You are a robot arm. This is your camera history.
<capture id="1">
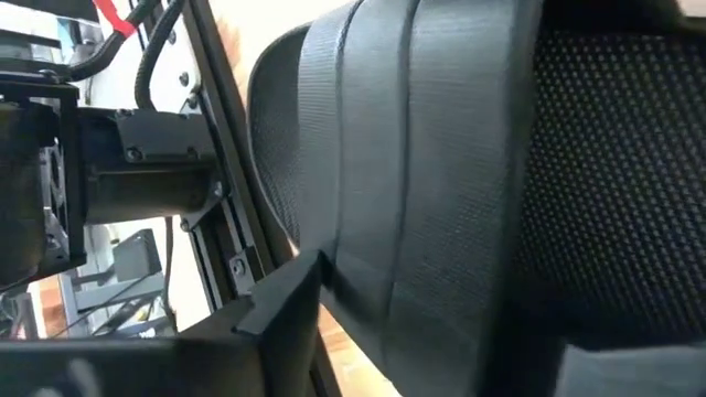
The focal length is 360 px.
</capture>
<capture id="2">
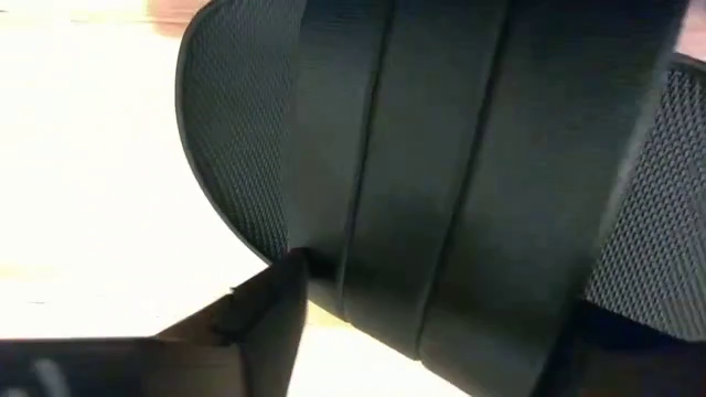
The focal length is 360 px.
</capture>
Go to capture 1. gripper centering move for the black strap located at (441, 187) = Right 7 millimetres; up 34 millimetres.
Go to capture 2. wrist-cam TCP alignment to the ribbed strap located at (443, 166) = Right 9 millimetres; up 36 millimetres.
